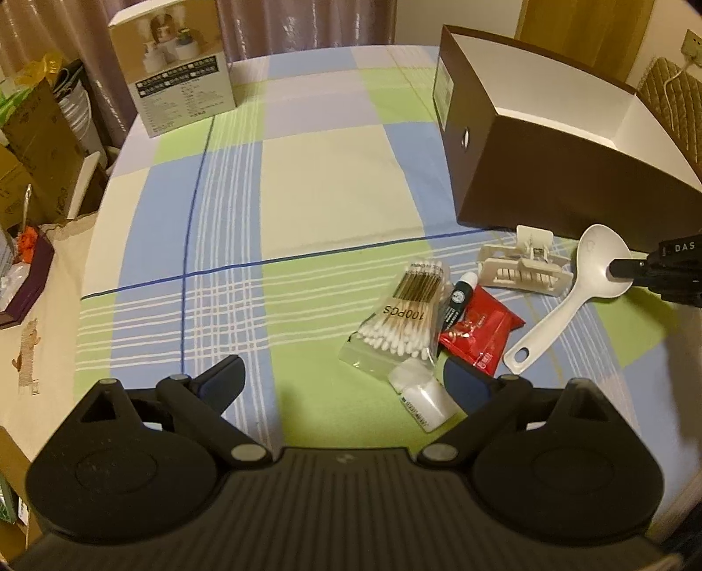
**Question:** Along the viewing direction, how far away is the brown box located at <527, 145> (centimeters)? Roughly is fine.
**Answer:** The brown box located at <527, 145> sits about 20 cm away.

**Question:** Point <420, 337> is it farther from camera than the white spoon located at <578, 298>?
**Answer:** No

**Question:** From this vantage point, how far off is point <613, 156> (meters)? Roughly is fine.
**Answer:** 0.19 m or so.

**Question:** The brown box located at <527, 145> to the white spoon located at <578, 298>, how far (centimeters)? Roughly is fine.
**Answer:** 14 cm

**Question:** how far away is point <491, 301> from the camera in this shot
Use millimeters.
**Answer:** Looks like 235 mm.

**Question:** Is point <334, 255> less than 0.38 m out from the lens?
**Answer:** Yes

